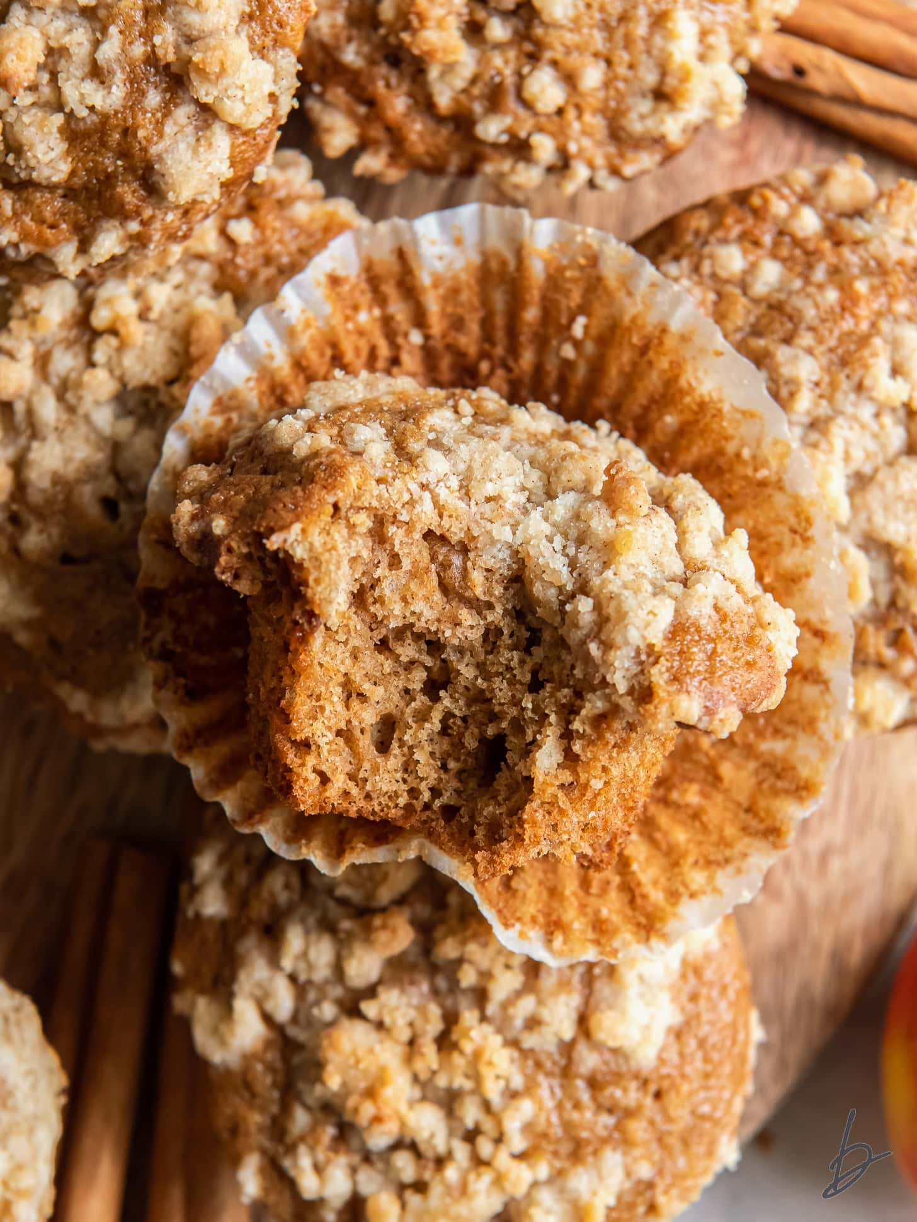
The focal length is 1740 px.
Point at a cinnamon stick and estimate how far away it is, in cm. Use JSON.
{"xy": [80, 952], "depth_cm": 25.7}
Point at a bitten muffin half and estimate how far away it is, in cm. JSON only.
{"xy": [473, 615], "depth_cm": 19.0}
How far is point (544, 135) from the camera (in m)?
0.226
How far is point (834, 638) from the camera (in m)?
0.209
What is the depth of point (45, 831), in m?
0.264
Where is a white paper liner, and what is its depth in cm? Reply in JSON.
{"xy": [737, 449], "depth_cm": 21.2}
